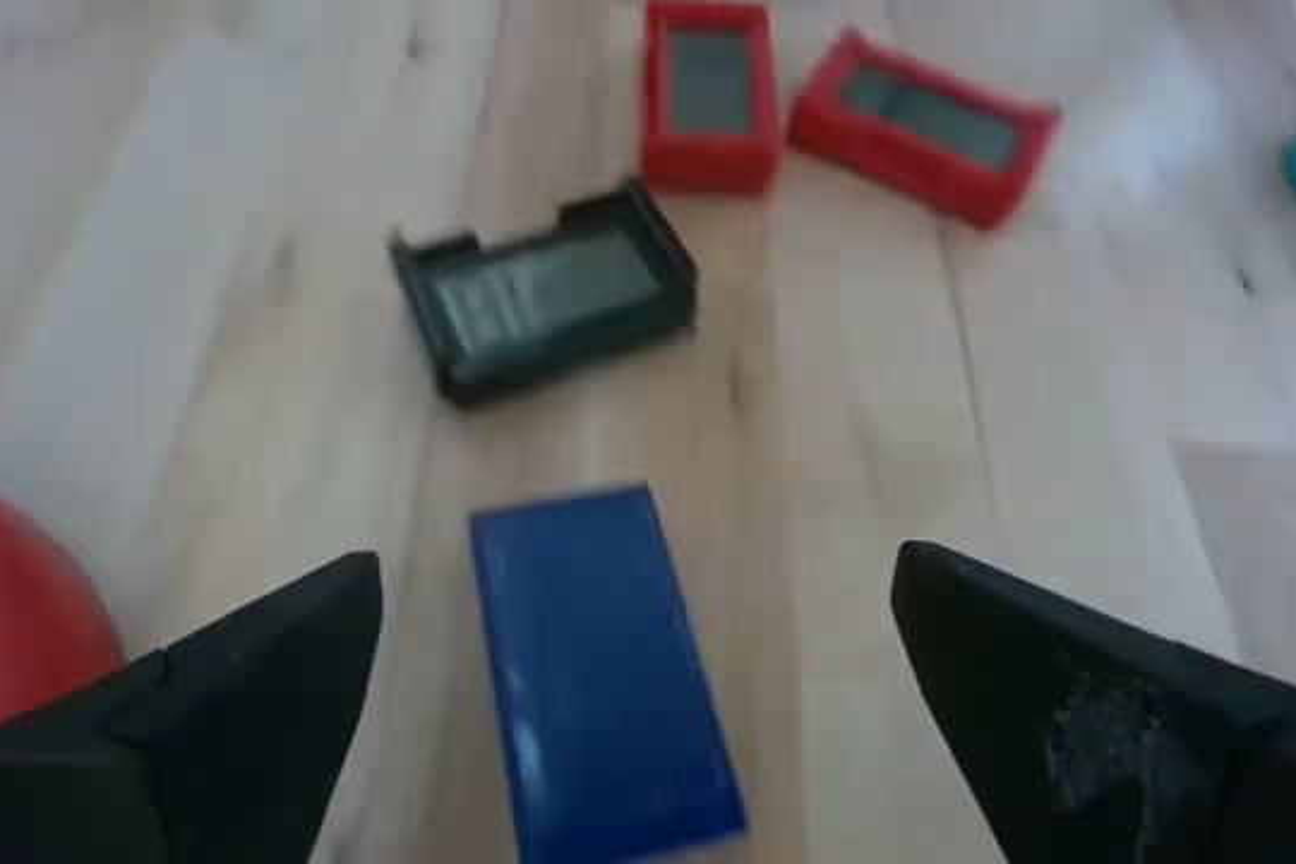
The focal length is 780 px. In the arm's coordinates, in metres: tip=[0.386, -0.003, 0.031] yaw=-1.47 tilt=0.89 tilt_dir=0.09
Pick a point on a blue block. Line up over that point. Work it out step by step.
Blue block: pixel (622, 778)
Going straight down, the gripper lands at: (628, 657)
Offset right in the image ≈ -0.005 m
Offset up in the image ≈ -0.027 m
Image right, in the arm's axes = (cos(yaw), sin(yaw)) = (cos(-1.47), sin(-1.47)) = (0.101, -0.995)
Image up, in the arm's axes = (-sin(yaw), cos(yaw)) = (0.995, 0.101)
Move = offset right × image right + offset up × image up = -0.005 × (0.101, -0.995) + (-0.027) × (0.995, 0.101) = (-0.027, 0.002) m
New position = tip + move = (0.386, -0.003) + (-0.027, 0.002) = (0.359, -0.001) m
Distance to move = √((-0.027)² + 0.002²) = 0.027 m
Lined up to begin with (within 0.02 m)? 0.027 ≥ 0.02, so no
